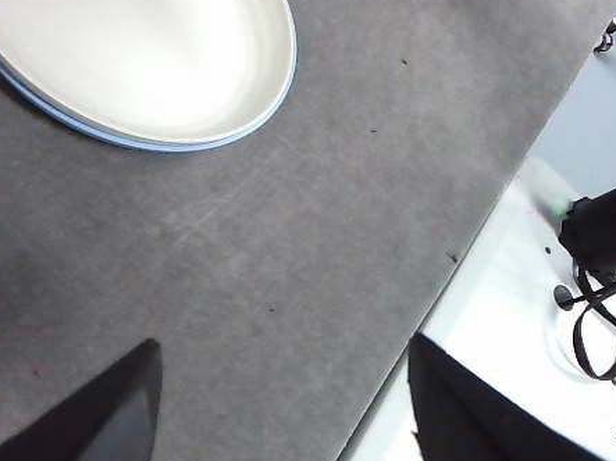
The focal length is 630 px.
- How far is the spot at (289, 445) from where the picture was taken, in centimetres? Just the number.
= 34.1
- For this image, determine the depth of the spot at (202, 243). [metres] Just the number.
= 0.354
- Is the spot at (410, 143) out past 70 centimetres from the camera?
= Nope.
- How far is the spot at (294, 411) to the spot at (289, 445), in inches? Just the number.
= 0.7
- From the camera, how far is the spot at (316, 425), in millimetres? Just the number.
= 352
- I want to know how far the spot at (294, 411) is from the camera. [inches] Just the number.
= 13.7
